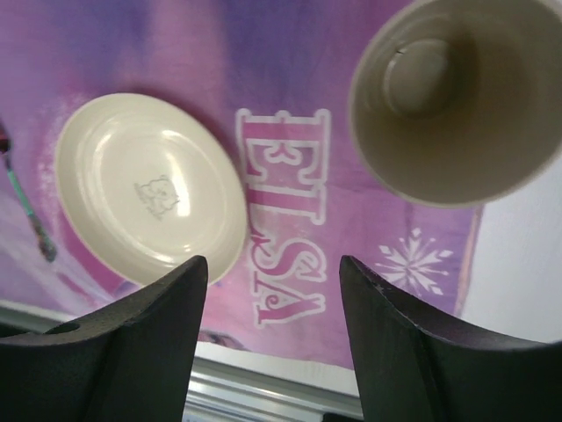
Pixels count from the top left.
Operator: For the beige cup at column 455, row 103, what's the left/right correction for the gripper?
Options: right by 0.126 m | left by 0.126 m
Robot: right by 0.126 m
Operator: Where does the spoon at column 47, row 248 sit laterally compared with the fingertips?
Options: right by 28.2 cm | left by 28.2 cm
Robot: left by 28.2 cm
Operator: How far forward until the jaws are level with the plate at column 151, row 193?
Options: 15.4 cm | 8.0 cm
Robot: 15.4 cm
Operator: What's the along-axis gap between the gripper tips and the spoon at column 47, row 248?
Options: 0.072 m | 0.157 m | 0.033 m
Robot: 0.157 m
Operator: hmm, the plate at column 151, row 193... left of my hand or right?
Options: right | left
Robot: left
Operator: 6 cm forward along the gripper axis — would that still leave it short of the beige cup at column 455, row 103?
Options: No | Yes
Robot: Yes
